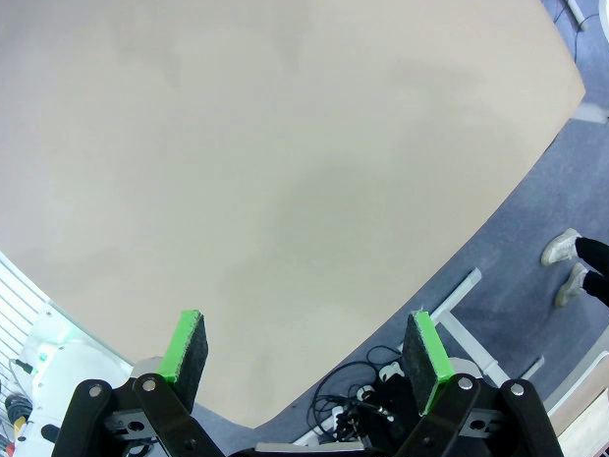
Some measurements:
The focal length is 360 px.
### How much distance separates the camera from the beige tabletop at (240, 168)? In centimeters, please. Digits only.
29.2

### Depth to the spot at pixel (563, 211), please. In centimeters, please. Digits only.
143.4

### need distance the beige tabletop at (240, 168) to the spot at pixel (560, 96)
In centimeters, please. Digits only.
36.8

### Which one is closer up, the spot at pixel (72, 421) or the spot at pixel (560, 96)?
spot at pixel (72, 421)

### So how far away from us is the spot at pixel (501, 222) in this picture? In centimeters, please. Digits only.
137.8

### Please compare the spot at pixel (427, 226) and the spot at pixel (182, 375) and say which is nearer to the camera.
spot at pixel (182, 375)

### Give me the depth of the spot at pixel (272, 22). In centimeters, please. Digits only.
25.7

